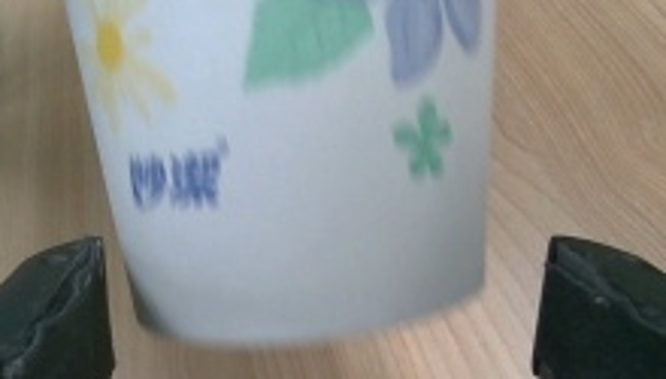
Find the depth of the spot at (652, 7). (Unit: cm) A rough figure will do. about 29 centimetres
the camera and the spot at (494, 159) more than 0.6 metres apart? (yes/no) no
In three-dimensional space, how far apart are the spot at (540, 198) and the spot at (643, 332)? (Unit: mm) about 166 millimetres
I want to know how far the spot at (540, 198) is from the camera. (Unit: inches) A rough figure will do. about 9 inches
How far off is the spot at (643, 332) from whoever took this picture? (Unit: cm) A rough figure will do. about 8 centimetres
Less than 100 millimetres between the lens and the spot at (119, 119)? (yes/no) yes
